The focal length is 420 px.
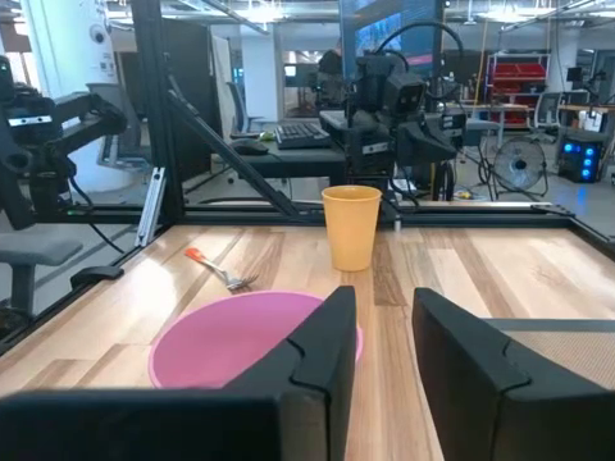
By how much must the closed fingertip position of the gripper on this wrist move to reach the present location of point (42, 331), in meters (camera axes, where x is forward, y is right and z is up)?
(0.360, -0.300, -0.088)

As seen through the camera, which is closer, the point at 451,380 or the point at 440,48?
the point at 451,380

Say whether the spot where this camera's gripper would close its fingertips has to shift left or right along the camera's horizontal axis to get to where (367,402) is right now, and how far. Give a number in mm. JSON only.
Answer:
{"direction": "right", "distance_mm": 29}

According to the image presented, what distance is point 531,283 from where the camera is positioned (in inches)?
20.46

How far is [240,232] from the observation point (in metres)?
0.752

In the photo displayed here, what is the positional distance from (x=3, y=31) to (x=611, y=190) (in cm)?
597.9

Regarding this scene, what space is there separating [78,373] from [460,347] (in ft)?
1.359

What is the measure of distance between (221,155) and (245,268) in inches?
9.73

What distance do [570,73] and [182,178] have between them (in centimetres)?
501.6

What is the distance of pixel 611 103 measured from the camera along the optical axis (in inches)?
166.20

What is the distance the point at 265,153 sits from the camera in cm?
112.7

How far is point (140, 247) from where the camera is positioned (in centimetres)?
69.6

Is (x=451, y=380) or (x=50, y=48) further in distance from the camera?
(x=50, y=48)

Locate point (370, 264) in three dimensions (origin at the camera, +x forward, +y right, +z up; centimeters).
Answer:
(59.8, 9.3, -4.9)

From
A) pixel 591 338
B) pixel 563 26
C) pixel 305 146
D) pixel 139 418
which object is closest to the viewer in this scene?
pixel 139 418

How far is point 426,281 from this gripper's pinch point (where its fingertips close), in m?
0.457

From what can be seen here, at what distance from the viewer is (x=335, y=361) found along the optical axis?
67 millimetres

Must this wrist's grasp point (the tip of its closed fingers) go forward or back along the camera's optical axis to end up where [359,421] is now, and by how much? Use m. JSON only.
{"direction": "forward", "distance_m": 0.212}

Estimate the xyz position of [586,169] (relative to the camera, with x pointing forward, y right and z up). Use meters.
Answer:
(4.235, 3.007, 0.658)

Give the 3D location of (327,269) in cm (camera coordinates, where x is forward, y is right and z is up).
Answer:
(59.0, 2.9, -5.5)

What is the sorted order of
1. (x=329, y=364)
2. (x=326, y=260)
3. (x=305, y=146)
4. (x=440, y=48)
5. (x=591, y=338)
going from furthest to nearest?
(x=305, y=146) → (x=440, y=48) → (x=326, y=260) → (x=591, y=338) → (x=329, y=364)

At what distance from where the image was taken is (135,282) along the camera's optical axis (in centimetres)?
57.3

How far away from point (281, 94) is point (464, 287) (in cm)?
450.7

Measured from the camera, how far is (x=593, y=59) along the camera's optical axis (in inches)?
168.30

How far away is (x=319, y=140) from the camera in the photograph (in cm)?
120.4

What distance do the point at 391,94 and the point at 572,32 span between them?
508.0cm

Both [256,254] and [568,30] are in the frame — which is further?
[568,30]
